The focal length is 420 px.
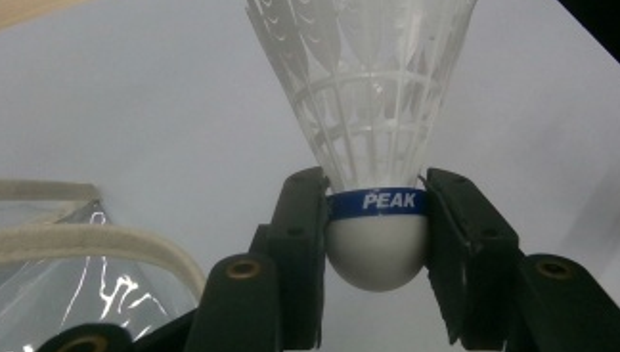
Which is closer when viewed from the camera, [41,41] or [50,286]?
[50,286]

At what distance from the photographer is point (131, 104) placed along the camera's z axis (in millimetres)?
300

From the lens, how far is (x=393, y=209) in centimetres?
8.8

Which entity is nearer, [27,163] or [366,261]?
[366,261]

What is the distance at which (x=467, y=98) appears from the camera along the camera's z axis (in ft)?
1.236

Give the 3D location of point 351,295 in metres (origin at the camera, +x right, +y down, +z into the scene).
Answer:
(0.029, 0.084, 0.289)

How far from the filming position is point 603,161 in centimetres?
38.9

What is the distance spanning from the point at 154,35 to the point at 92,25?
42 mm

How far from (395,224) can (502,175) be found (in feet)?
1.010

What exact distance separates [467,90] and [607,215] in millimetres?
175

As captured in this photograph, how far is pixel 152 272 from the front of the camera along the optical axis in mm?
265

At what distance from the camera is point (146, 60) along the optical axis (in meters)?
0.315

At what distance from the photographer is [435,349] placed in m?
0.288

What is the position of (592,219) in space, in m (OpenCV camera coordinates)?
(0.258, 0.039, 0.362)

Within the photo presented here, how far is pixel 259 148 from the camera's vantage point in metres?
0.312

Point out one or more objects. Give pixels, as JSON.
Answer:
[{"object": "white shuttlecock", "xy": [374, 121]}]

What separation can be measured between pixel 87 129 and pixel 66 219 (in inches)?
2.53
